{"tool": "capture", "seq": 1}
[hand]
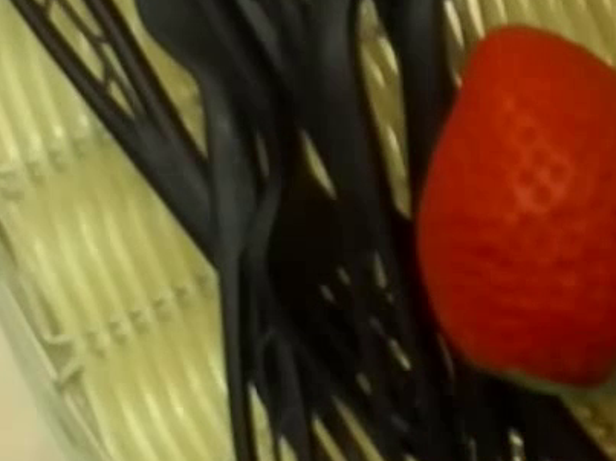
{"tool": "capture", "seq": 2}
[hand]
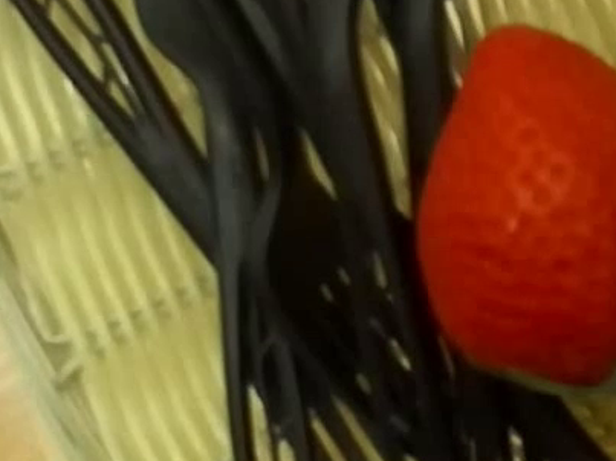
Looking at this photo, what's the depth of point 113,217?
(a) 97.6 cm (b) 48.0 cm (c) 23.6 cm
c

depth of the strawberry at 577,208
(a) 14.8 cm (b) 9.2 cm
a

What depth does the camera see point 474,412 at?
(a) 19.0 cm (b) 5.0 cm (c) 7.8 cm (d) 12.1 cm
a

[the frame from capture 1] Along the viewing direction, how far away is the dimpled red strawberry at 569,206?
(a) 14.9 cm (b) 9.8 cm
a

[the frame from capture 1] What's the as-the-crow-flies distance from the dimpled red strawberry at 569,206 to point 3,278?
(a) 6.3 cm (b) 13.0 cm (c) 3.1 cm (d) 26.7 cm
b

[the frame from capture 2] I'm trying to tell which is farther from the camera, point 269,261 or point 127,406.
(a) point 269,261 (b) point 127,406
b

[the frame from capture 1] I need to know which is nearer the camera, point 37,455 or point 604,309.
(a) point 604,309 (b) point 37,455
a

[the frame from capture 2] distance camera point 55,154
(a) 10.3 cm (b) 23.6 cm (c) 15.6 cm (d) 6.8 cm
b

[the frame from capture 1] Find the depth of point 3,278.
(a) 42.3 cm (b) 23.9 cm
b

